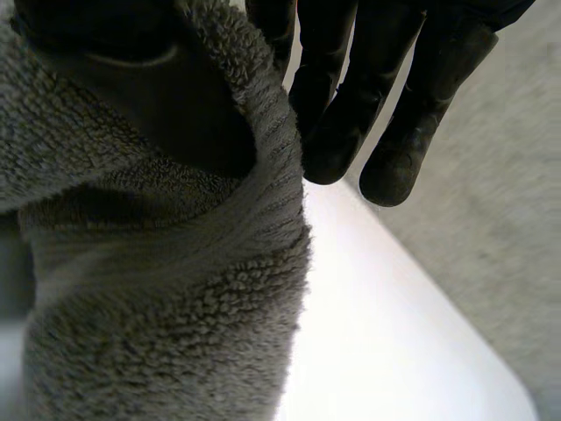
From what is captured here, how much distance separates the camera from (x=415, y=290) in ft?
1.913

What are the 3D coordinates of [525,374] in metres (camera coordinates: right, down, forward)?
(0.452, 0.304, 0.624)

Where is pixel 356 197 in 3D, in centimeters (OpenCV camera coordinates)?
(16.4, -2.0, 72.0)

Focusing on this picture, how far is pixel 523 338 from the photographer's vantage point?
0.620m

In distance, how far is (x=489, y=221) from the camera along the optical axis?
2.045 ft

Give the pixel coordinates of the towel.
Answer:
(176,290)

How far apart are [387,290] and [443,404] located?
15.9cm

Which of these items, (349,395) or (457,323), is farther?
(457,323)

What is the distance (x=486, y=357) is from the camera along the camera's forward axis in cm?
59.2

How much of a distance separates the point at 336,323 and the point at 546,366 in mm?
514

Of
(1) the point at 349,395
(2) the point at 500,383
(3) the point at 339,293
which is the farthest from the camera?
(2) the point at 500,383

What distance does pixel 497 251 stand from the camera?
2.044ft

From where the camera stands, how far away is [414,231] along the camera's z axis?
691 millimetres

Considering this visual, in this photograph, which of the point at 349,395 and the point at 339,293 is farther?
the point at 339,293

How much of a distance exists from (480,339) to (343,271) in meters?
0.379

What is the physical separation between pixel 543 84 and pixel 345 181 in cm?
37.1

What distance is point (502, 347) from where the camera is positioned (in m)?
0.638

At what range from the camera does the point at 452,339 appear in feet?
1.762
